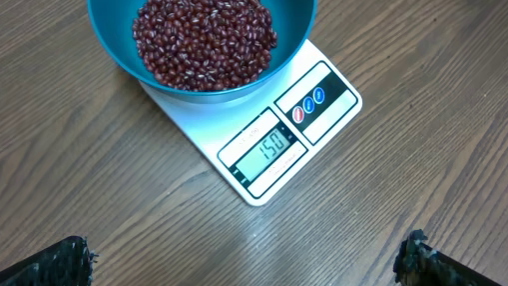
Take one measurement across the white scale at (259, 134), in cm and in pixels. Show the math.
Physical size ≈ 15.1 cm
Edges: (198, 148), (313, 44)
Apparent size = √((313 - 198)² + (148 - 44)²) = 155 px
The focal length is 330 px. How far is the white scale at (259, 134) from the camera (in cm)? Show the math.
Distance from the camera = focal length × physical size / apparent size = 330 × 15.1 / 155 = 32.1 cm
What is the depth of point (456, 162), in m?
0.324
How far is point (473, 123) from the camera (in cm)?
33.6
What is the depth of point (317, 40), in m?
0.347
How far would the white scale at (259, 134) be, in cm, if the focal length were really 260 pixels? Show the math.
Distance from the camera = focal length × physical size / apparent size = 260 × 15.1 / 155 = 25.3 cm
